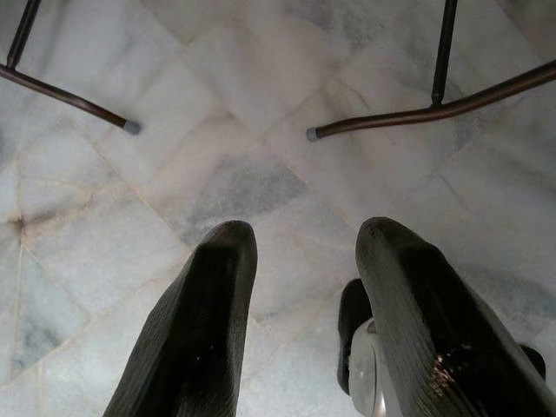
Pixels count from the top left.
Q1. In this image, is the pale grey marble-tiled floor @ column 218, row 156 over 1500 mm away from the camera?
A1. No.

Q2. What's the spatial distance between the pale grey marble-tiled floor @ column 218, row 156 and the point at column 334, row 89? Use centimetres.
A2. 25.9

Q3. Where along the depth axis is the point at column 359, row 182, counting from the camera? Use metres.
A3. 0.649

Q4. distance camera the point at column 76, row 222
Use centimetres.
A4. 68.9

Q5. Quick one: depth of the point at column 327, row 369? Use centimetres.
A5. 60.3

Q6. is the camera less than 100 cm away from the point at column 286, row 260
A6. Yes.

